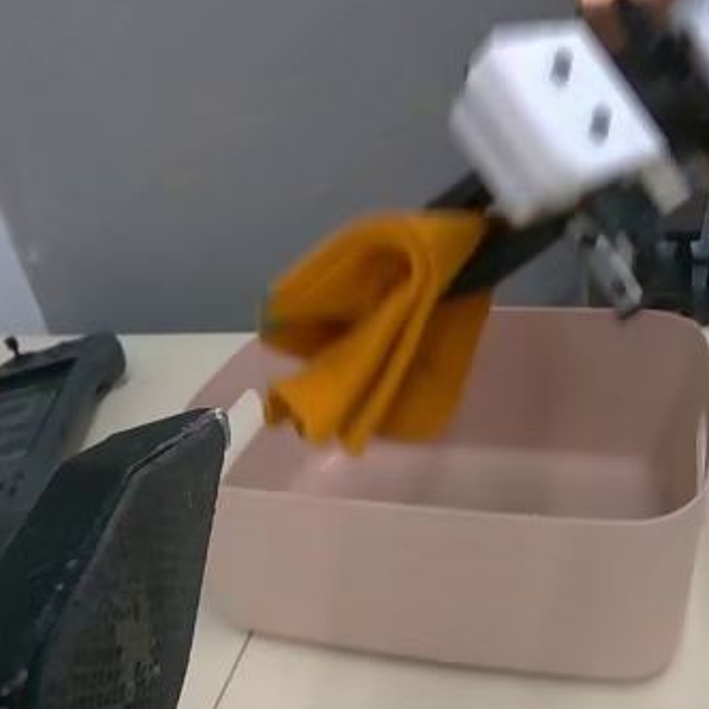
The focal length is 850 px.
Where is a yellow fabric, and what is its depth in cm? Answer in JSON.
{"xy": [359, 310], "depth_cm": 27.8}
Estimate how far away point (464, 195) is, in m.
0.270
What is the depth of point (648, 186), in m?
0.256
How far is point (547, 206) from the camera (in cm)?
24.1
